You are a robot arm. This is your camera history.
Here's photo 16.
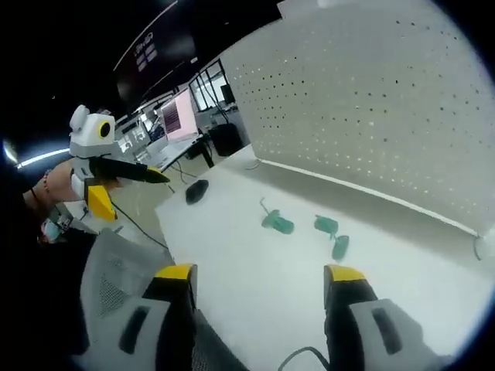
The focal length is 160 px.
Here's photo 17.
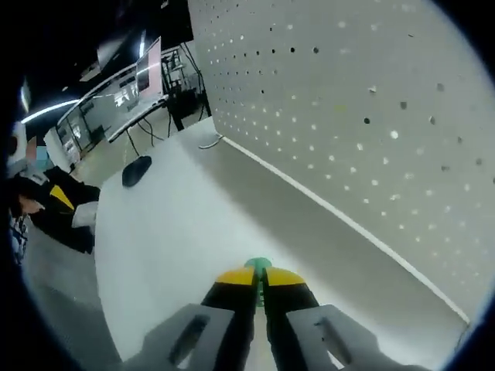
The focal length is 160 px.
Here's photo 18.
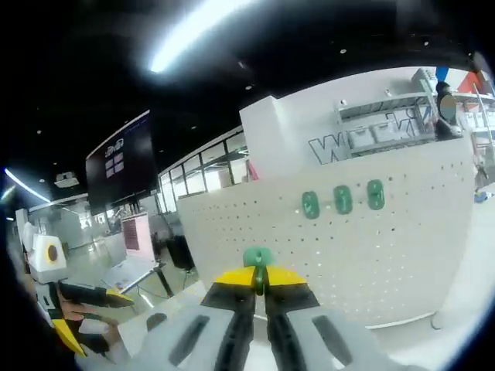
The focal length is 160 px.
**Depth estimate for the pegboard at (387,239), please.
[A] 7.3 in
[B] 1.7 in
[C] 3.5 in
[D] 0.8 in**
A

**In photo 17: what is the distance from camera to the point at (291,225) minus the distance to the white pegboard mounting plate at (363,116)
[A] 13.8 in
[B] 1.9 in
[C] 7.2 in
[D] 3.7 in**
D

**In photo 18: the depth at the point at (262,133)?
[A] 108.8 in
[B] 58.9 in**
A

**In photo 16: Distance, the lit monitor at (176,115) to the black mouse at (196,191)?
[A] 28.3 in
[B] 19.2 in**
B

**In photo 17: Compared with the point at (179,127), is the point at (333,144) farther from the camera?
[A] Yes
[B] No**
B

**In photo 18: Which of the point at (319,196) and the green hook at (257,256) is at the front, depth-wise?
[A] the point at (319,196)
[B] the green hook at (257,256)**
B

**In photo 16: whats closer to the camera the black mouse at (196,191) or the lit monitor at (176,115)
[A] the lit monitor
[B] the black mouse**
B

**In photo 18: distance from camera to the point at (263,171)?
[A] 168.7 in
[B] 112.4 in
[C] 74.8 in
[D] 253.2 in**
B

